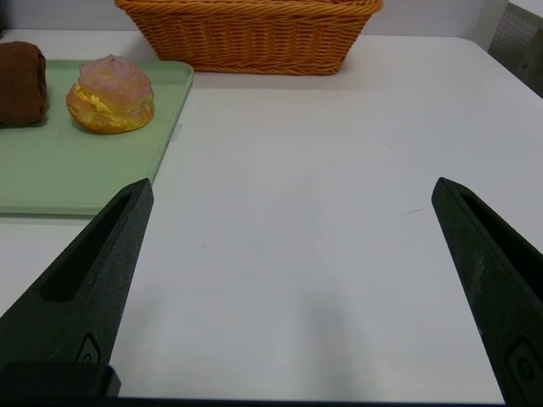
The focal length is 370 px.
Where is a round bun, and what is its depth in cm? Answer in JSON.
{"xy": [110, 98], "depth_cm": 31.7}
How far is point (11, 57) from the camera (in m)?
0.329
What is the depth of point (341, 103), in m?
0.399
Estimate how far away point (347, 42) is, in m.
0.414
